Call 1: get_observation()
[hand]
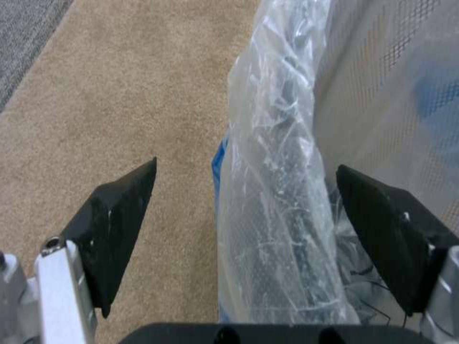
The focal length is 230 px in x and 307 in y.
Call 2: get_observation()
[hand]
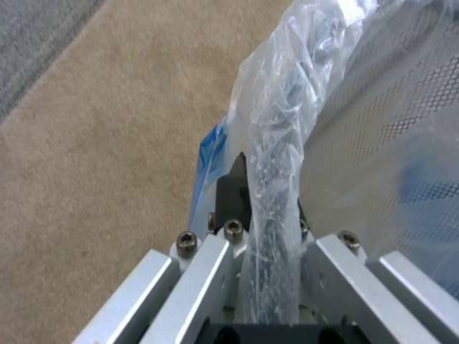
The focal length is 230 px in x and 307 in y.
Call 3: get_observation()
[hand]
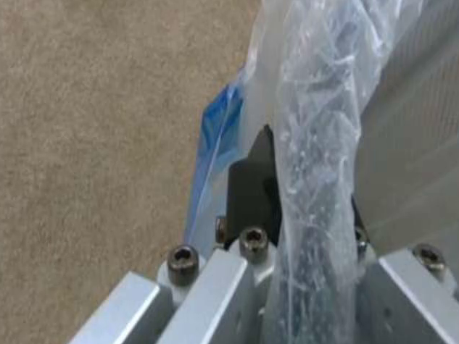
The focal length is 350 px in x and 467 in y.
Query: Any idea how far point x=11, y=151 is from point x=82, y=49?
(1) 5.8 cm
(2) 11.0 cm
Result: 2
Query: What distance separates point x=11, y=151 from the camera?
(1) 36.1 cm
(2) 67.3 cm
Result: 1
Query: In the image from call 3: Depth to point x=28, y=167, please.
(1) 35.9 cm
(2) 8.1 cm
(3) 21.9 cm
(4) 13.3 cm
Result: 1
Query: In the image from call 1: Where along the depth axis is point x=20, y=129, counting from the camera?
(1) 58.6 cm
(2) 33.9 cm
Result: 2
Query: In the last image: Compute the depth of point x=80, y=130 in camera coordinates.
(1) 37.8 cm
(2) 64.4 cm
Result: 1
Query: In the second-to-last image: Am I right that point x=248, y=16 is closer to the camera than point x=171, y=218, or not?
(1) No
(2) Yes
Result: 1
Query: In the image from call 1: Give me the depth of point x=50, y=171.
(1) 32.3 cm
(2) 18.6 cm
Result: 1
